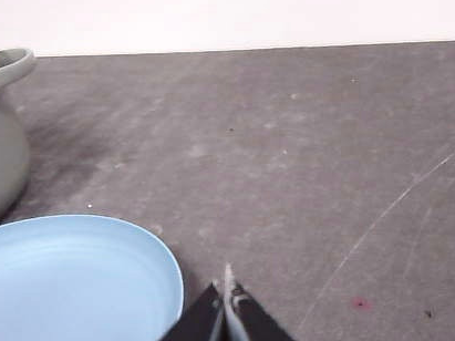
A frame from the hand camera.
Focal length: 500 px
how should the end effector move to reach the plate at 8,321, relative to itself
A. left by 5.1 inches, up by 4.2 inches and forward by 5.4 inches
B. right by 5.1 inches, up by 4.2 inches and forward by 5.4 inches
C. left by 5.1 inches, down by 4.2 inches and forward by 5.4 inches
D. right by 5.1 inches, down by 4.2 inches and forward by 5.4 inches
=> C
